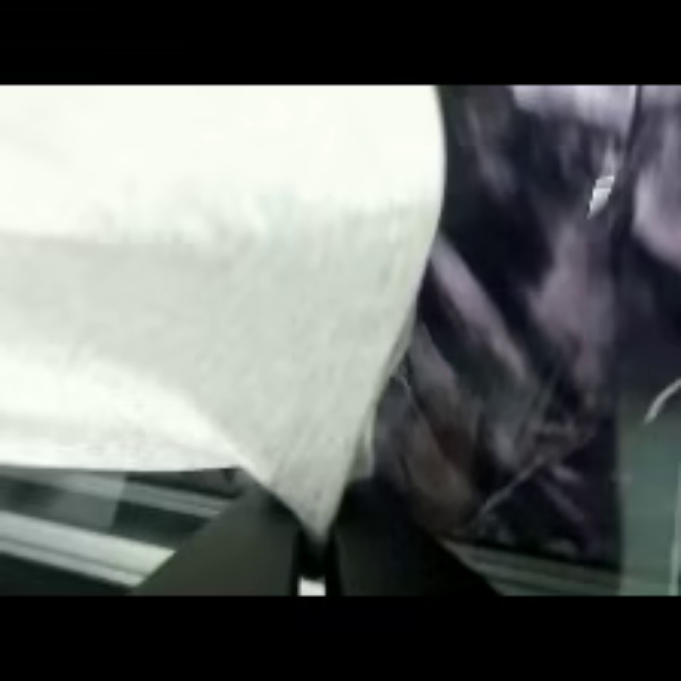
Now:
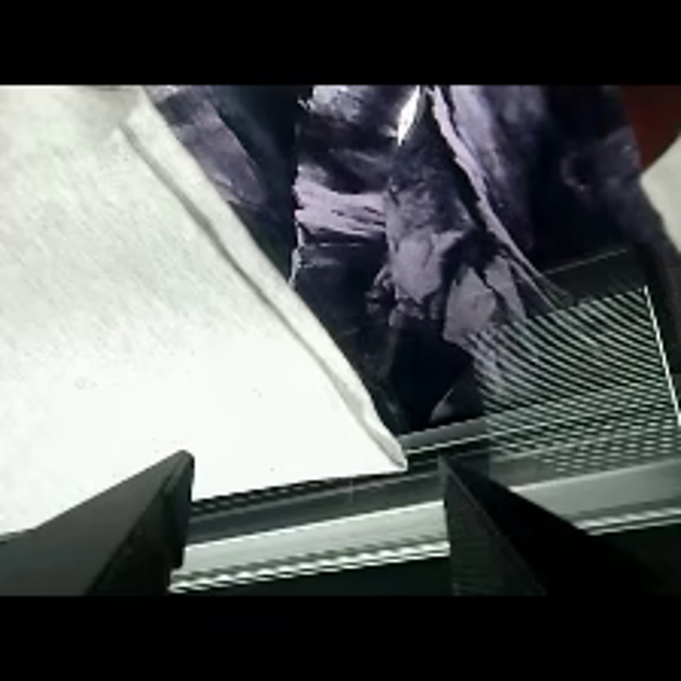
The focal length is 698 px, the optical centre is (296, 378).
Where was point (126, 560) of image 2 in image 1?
on the gripper
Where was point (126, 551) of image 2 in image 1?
on the gripper
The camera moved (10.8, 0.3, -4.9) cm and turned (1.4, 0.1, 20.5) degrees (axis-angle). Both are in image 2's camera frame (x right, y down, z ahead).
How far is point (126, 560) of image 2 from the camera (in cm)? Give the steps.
In image 1: it moves with the camera, so can't triangulate
Depth by eye ~ 12.3 cm
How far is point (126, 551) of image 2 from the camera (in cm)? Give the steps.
In image 1: it moves with the camera, so can't triangulate
Depth by eye ~ 12.3 cm
